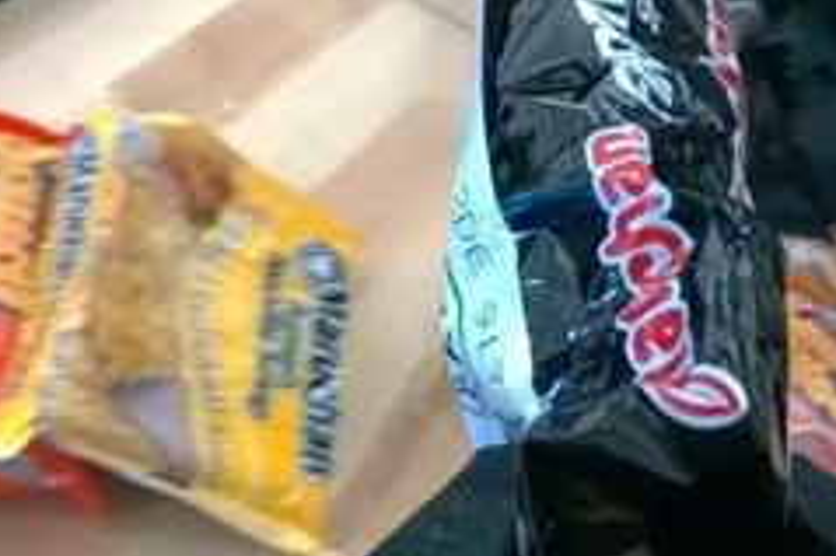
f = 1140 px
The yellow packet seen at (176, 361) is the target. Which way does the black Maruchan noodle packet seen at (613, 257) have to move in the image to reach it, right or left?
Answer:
left
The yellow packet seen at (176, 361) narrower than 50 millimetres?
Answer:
no
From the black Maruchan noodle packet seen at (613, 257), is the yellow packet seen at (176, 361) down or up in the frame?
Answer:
down
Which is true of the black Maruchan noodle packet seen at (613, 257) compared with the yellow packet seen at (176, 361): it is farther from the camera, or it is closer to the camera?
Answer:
closer
